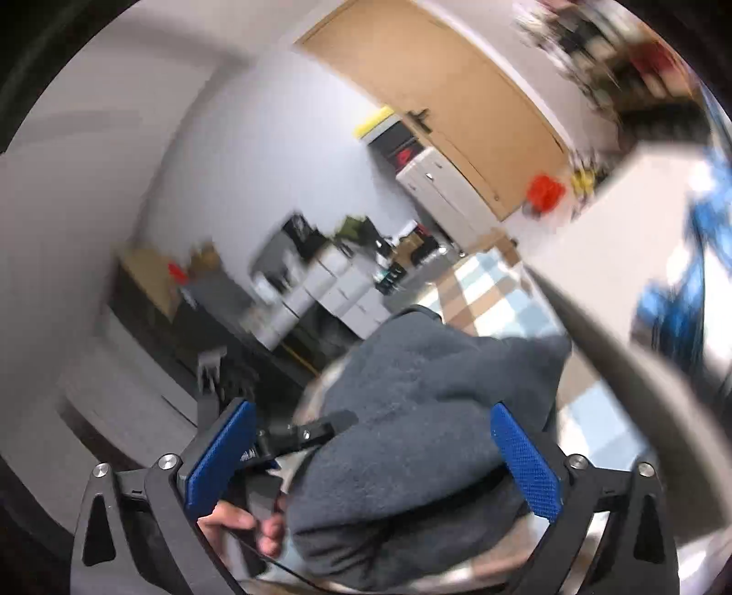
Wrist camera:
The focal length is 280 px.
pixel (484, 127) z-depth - 1.43 meters.
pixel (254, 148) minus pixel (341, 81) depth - 0.24 meters.
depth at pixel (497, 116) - 1.37 meters.
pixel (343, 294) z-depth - 1.68 meters.
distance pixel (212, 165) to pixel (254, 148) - 0.38 meters.
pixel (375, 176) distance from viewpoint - 1.69 meters.
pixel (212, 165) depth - 1.67 meters.
